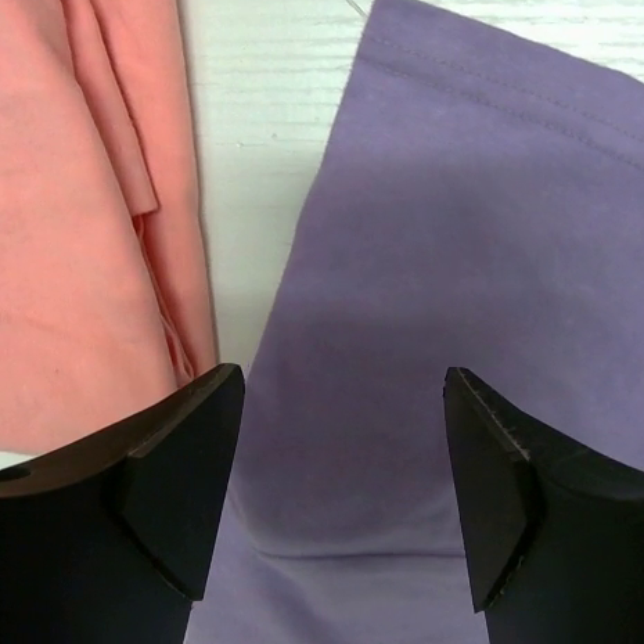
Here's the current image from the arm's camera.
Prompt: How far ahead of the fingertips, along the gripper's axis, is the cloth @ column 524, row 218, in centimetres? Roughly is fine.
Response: 4cm.

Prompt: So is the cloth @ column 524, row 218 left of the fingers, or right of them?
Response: Right.

